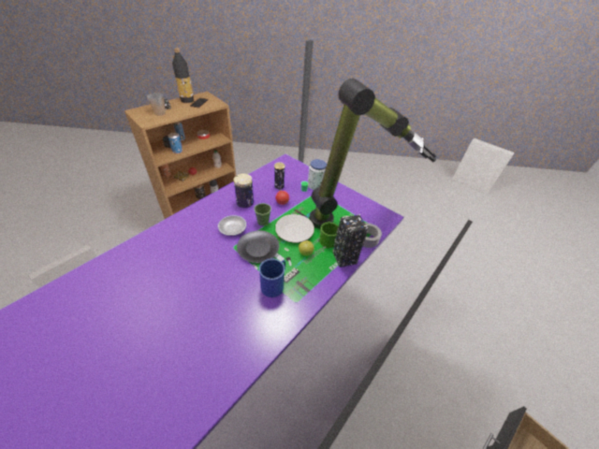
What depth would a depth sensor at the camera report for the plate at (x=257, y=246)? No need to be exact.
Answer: About 121 cm.
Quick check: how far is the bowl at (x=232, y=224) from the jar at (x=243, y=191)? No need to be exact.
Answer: Roughly 16 cm in a straight line.
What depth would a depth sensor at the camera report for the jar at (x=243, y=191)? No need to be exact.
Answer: I'd say 130 cm.
